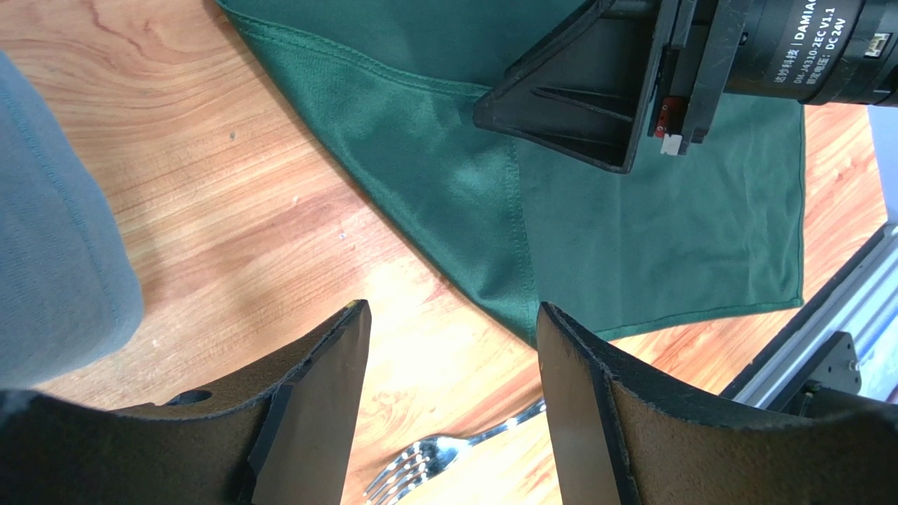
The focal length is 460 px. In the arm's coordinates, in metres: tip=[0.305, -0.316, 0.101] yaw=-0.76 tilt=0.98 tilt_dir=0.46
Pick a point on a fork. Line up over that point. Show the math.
Fork: at (429, 456)
Where the gripper would land: (372, 296)
Error right in the picture: about 0.033 m
Error up in the picture: about -0.089 m
Picture right, in the arm's axes = (cos(yaw), sin(yaw)) = (cos(-0.76), sin(-0.76)) = (0.725, -0.689)
Picture up, in the arm's axes = (-sin(yaw), cos(yaw)) = (0.689, 0.725)
Move = error right * picture right + error up * picture up = 0.033 * (0.725, -0.689) + (-0.089) * (0.689, 0.725) = (-0.037, -0.087) m
New position = tip + move = (0.305, -0.316) + (-0.037, -0.087) = (0.268, -0.403) m
Length of the move = sqrt((-0.037)^2 + (-0.087)^2) = 0.095 m
Lined up to begin with (within 0.02 m)? 0.095 >= 0.02, so no
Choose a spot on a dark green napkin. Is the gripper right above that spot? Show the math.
Dark green napkin: at (656, 247)
Where the gripper would land: (372, 296)
Error right in the picture: about 0.207 m
Error up in the picture: about 0.030 m
Picture right, in the arm's axes = (cos(yaw), sin(yaw)) = (cos(-0.76), sin(-0.76)) = (0.725, -0.689)
Picture up, in the arm's axes = (-sin(yaw), cos(yaw)) = (0.689, 0.725)
Move = error right * picture right + error up * picture up = 0.207 * (0.725, -0.689) + 0.030 * (0.689, 0.725) = (0.171, -0.121) m
New position = tip + move = (0.305, -0.316) + (0.171, -0.121) = (0.476, -0.437) m
Length of the move = sqrt(0.171^2 + (-0.121)^2) = 0.209 m
Lined up (within 0.02 m)? 0.209 >= 0.02, so no
